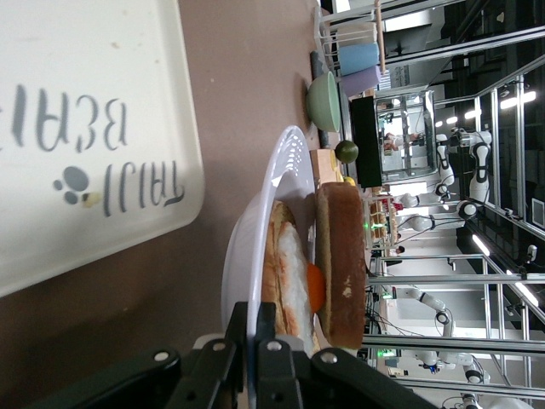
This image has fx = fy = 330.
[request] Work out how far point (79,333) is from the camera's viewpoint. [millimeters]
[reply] 163
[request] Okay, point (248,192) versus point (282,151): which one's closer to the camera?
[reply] point (282,151)
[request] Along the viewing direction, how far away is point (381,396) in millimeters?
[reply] 92
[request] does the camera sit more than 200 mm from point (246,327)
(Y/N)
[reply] N
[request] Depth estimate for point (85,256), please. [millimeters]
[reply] 168
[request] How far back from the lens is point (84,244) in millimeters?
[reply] 168
